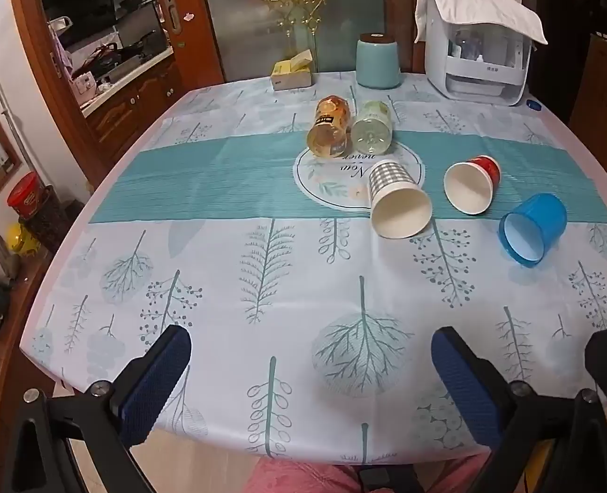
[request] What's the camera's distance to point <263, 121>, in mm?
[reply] 592 mm
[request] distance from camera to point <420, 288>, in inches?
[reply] 11.9 in
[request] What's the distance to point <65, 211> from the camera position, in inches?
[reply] 44.3 in
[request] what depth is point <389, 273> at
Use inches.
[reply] 12.6 in
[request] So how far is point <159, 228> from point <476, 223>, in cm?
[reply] 47.3 cm
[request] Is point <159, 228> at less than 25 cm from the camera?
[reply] nope
